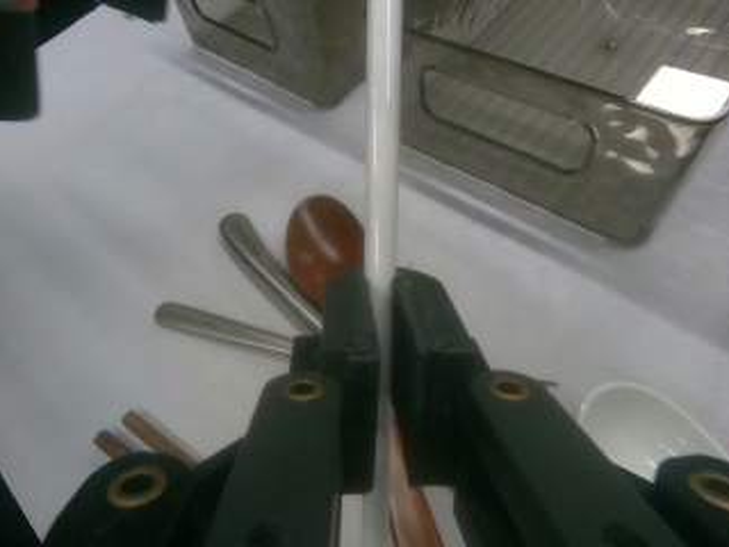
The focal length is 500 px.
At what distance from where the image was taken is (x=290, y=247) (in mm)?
242

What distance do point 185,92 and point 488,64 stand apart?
0.233 metres

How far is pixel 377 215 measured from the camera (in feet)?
0.268

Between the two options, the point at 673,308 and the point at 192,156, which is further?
the point at 192,156

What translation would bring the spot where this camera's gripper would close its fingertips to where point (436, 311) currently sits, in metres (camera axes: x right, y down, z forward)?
(0.009, -0.001, -0.034)

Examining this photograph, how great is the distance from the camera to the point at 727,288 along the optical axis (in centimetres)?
22.0

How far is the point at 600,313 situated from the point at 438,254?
0.076 metres

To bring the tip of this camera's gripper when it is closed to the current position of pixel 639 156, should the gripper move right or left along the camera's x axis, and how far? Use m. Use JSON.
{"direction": "right", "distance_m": 0.101}

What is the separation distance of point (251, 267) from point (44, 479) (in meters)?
0.135

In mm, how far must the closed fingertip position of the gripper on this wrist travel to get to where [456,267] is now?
137

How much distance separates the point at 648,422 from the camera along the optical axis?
18.1cm

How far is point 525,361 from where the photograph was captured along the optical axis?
0.704 ft

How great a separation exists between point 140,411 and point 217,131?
0.184 m

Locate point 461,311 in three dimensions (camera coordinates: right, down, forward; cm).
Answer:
(4.4, 1.7, 23.0)

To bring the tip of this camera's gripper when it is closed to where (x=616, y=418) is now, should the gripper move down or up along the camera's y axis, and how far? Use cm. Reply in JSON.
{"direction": "down", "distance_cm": 4.5}

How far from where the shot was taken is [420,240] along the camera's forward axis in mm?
254

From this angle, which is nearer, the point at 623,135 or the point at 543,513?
the point at 543,513

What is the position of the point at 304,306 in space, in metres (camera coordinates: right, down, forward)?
(-0.029, 0.015, 0.232)

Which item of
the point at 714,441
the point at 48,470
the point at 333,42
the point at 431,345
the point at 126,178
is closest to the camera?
the point at 431,345

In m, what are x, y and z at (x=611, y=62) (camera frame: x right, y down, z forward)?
(0.144, -0.123, 0.297)

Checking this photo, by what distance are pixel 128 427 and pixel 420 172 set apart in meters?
0.196

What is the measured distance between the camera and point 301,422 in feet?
0.201

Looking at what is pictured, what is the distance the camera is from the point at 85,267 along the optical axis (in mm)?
276

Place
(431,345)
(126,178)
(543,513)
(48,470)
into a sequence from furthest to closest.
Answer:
(126,178), (48,470), (431,345), (543,513)

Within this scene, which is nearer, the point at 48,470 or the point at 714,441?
the point at 714,441

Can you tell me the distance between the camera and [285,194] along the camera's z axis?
283mm

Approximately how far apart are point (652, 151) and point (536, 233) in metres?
0.069
